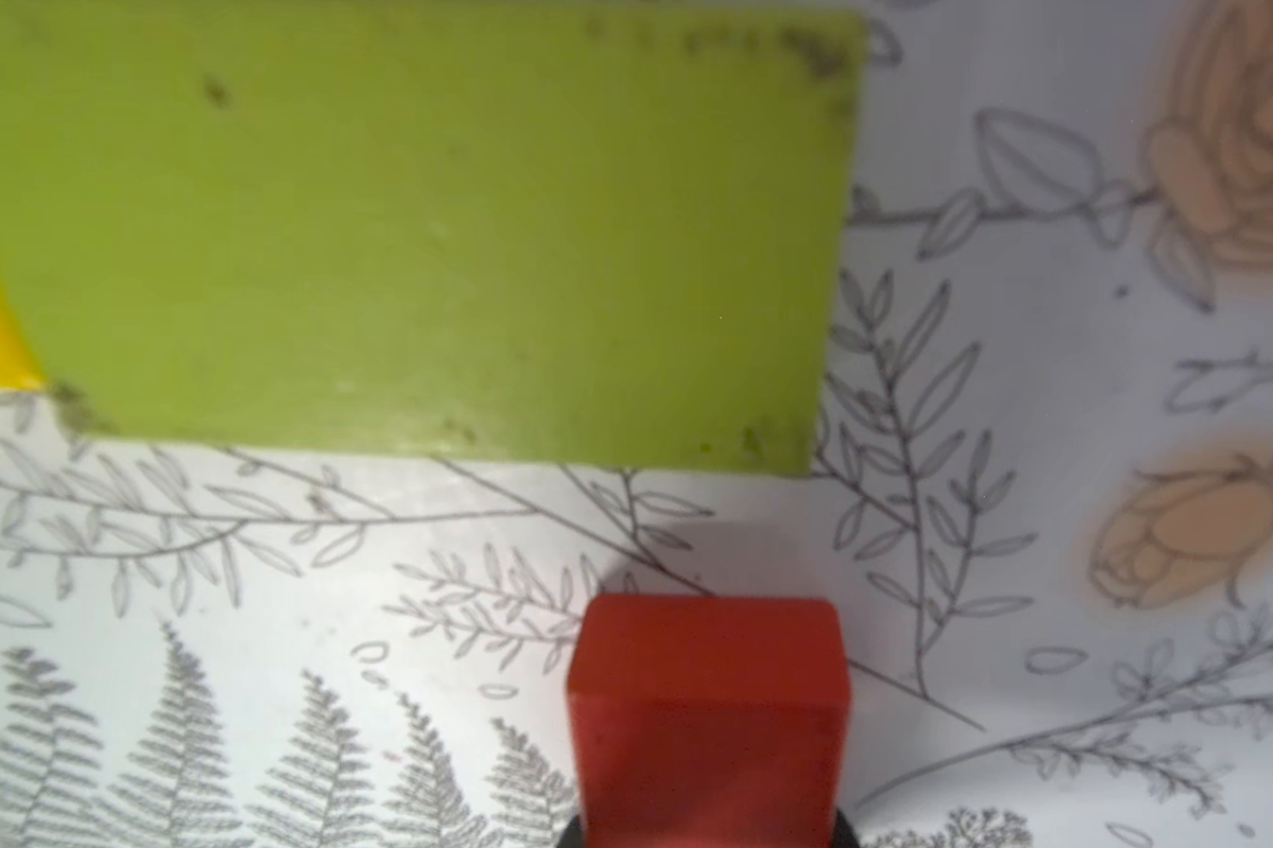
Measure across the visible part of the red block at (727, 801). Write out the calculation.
Actual size: about 2.9 cm
Opposite edges: (580, 797), (835, 804)
Apparent size = sqrt((835 - 580)^2 + (804 - 797)^2) = 255 px
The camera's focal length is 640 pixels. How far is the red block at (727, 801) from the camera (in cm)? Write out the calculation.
Distance from the camera = focal length * actual size / apparent size = 640 * 2.9 / 255 = 7.3 cm
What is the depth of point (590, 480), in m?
0.073
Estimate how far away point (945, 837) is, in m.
0.102
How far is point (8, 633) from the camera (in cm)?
8.8
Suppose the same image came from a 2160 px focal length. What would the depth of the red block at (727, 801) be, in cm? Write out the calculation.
Distance from the camera = focal length * actual size / apparent size = 2160 * 2.9 / 255 = 24.6 cm
